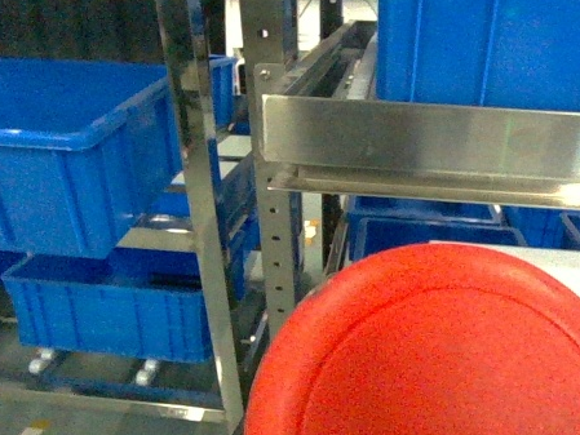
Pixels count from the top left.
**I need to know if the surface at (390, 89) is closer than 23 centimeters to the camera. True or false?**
false

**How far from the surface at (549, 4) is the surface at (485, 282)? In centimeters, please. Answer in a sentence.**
A string stretched from the surface at (485, 282) to the surface at (549, 4) would measure 46.2 centimeters.

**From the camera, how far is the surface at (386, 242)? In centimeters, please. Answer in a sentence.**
The depth of the surface at (386, 242) is 109.9 centimeters.

